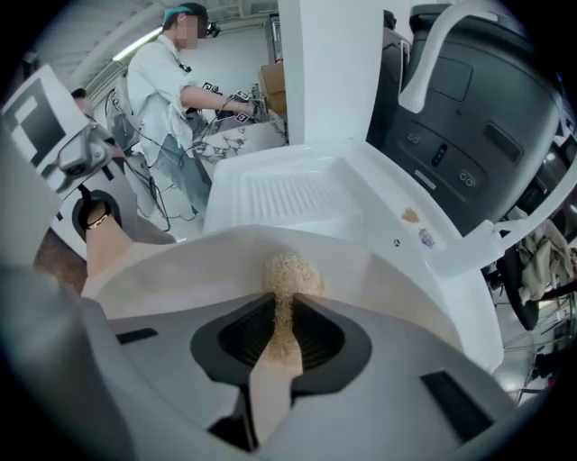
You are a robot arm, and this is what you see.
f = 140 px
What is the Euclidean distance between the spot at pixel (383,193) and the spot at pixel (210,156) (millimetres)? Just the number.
757
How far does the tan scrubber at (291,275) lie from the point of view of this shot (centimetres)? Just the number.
11.2
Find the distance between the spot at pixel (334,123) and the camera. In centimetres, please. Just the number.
34.5
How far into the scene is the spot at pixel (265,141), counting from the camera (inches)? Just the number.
24.3
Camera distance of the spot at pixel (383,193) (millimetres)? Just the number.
264
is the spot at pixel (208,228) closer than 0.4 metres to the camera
Yes
